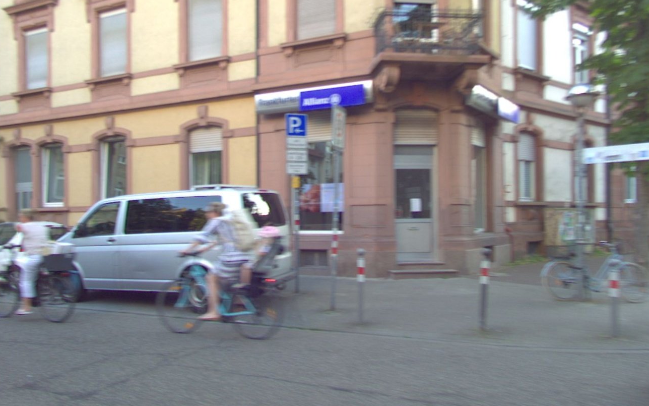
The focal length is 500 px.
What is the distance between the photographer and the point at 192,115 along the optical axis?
13.6 meters

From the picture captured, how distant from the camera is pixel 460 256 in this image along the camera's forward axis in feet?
38.0

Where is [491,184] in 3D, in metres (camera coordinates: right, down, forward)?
(4.39, -0.47, 13.62)

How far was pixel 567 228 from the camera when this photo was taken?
15.6 meters

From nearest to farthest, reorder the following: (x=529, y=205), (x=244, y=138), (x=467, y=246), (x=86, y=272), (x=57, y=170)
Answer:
(x=86, y=272) → (x=467, y=246) → (x=244, y=138) → (x=529, y=205) → (x=57, y=170)

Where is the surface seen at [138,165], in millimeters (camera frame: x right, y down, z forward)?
(-5416, -1049, 14316)

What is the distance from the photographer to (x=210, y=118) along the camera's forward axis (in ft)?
43.8

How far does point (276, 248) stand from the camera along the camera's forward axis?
6125 mm

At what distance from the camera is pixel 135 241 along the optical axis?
8.28 meters

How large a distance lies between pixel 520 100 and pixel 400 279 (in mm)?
7068

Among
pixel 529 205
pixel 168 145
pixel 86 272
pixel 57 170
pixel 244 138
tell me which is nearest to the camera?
pixel 86 272

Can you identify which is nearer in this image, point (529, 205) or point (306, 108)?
point (306, 108)

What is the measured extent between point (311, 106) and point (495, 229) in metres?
5.89

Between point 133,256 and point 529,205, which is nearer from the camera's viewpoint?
point 133,256

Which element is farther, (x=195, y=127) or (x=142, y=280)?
(x=195, y=127)

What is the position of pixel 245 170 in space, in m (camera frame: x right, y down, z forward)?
(-2.07, -0.83, 12.95)

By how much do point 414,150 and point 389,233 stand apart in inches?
81.8

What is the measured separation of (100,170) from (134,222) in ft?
24.9

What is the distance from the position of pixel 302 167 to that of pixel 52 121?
10.4 m

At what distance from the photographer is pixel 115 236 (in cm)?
850

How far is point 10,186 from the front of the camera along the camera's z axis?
16.6m

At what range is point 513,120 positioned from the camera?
44.6 ft

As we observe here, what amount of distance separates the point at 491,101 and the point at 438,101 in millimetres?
1571
